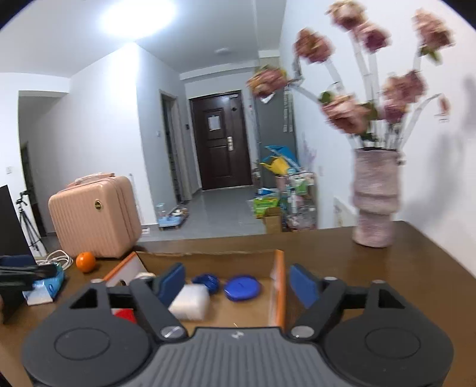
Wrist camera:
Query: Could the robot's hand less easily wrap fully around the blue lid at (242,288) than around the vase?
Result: No.
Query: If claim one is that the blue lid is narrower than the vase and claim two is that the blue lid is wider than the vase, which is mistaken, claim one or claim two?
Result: Claim two.
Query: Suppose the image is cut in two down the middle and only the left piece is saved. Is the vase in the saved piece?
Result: No.
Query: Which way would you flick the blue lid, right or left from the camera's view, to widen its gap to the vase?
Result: Left.
